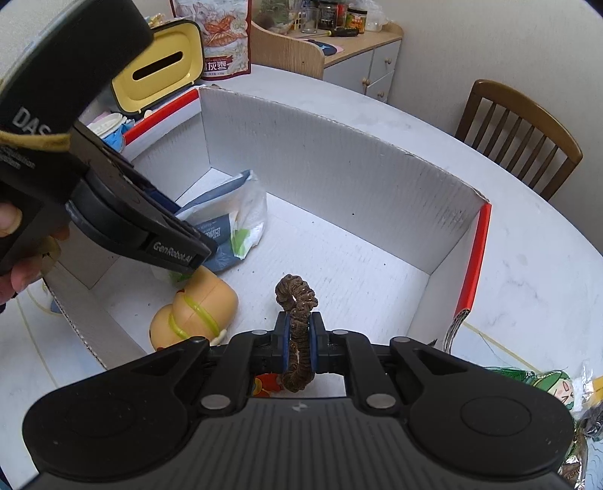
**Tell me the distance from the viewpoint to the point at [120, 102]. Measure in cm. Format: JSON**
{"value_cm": 33.0}

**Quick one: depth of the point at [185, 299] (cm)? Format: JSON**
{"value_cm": 17.8}

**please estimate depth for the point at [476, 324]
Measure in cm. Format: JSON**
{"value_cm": 22.6}

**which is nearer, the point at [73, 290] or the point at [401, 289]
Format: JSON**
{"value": "point at [73, 290]"}

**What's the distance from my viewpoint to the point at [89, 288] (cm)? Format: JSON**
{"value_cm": 21.8}

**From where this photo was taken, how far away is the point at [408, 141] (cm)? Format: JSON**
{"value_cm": 37.0}

